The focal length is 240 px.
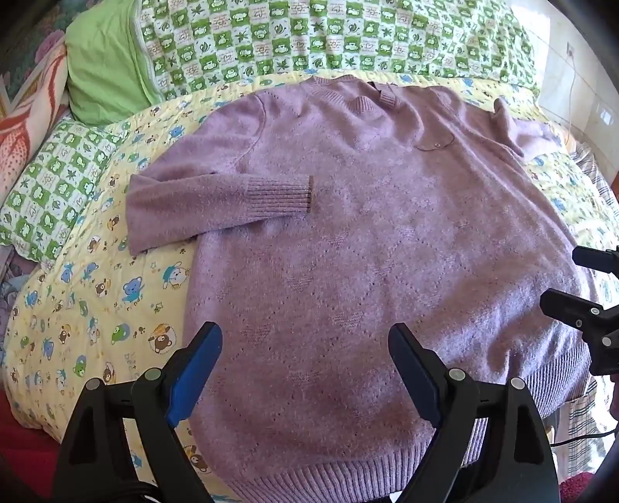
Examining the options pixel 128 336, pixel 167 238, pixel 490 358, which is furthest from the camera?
pixel 167 238

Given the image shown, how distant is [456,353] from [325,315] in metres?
0.115

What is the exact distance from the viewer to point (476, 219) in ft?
0.734

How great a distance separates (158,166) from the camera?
0.283m

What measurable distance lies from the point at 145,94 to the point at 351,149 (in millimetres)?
512

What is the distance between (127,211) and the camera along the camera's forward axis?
0.252 m

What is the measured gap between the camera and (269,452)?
5.22 inches

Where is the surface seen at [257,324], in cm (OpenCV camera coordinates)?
(-4.0, 5.3, 19.0)

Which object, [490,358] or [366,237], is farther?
[366,237]

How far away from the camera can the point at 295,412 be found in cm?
14.9

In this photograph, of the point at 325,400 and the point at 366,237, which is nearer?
the point at 325,400

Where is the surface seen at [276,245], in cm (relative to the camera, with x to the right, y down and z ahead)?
(-2.7, -1.4, 22.6)

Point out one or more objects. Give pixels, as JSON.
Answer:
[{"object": "yellow quilt", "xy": [96, 302]}, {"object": "orange patterned cushion", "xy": [27, 115]}, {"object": "plain green pillow", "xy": [104, 65]}]

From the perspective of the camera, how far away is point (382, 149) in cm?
28.3

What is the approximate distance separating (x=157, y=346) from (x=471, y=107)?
2.162ft

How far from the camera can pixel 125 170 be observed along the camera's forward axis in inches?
13.19

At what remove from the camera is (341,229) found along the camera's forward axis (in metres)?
0.228

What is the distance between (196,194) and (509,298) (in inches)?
13.04
